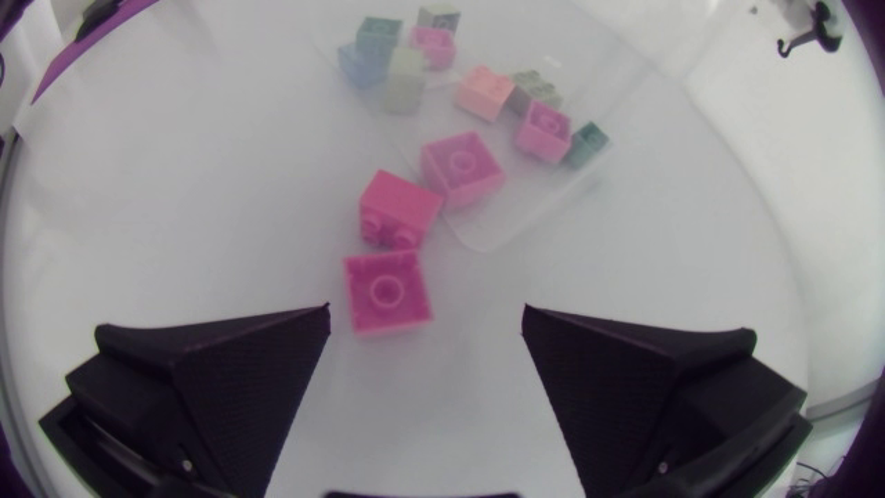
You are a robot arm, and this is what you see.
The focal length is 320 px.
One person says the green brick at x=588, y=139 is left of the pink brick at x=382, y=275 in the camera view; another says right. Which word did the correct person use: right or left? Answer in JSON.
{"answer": "right"}

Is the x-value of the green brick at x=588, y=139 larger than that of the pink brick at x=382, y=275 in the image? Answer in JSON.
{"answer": "yes"}

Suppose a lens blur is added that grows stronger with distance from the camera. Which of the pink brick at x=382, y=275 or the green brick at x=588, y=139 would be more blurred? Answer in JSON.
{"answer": "the green brick"}

